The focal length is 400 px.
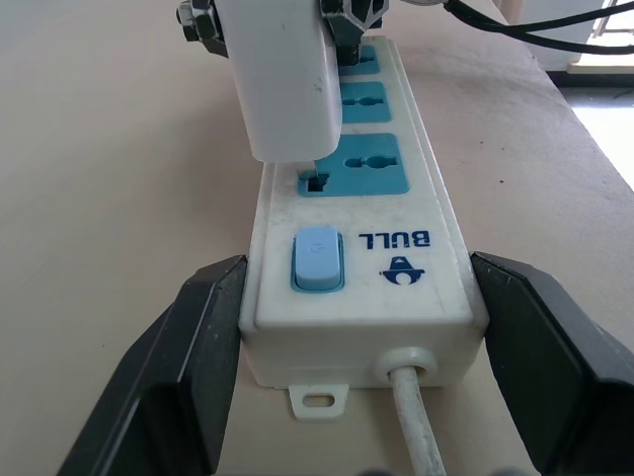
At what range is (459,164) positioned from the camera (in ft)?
0.579

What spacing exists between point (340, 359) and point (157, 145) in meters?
0.144

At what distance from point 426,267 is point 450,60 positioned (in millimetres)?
191

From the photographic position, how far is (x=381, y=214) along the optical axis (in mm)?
112

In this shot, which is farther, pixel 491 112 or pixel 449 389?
pixel 491 112

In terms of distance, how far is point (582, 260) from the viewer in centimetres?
13.7

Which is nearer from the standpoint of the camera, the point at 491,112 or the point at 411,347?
the point at 411,347

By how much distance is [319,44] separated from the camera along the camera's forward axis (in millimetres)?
87

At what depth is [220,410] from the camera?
0.250 feet

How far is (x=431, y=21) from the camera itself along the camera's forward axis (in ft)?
0.906

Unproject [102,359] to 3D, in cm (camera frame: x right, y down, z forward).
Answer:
(-6.4, 3.6, 11.8)

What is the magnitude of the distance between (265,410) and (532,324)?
2.79 inches

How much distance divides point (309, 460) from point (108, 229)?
0.112 m

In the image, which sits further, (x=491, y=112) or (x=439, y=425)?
(x=491, y=112)

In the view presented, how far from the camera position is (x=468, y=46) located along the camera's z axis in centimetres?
25.1

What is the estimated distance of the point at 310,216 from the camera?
11.3 centimetres

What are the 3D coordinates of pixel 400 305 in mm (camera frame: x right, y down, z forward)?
(19, 15, 90)

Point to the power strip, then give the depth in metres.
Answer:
[365, 289], 0.094 metres
